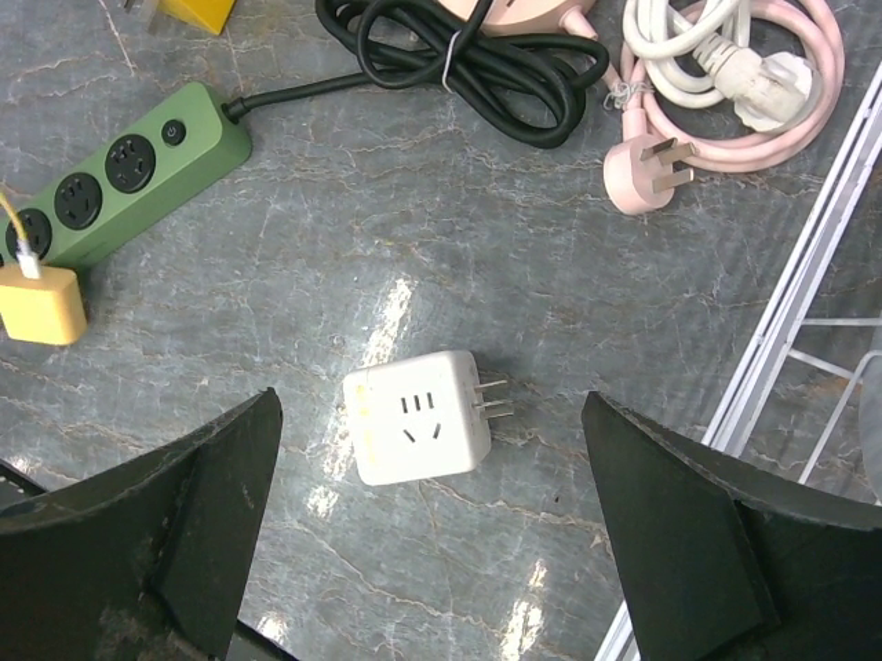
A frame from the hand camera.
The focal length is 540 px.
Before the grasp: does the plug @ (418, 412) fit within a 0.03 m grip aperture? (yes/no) No
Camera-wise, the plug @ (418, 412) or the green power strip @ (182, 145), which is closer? plug
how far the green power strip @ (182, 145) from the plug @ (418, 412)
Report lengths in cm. 21.9
